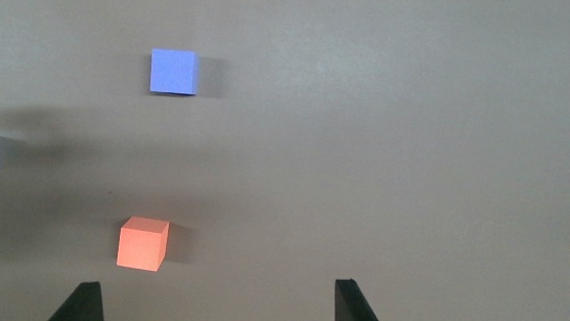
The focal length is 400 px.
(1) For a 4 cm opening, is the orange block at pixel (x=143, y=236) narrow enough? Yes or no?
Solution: no
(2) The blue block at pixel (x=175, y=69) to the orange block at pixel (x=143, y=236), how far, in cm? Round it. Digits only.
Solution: 25
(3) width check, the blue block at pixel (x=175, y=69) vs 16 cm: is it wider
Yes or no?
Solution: no
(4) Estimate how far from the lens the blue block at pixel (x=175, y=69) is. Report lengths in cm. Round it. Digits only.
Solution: 56
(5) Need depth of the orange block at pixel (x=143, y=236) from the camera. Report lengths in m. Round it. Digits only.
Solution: 0.59
